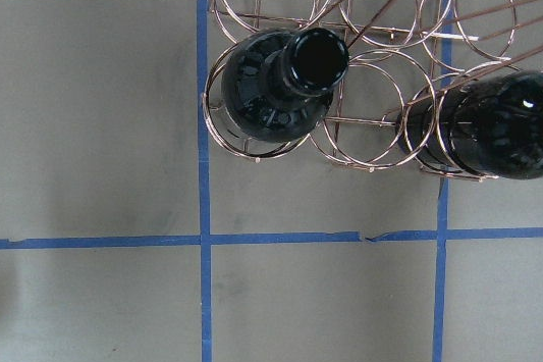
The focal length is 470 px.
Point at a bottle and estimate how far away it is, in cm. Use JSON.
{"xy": [282, 74], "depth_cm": 21.5}
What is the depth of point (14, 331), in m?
0.463
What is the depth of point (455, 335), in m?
0.483
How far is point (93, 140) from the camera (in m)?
0.447
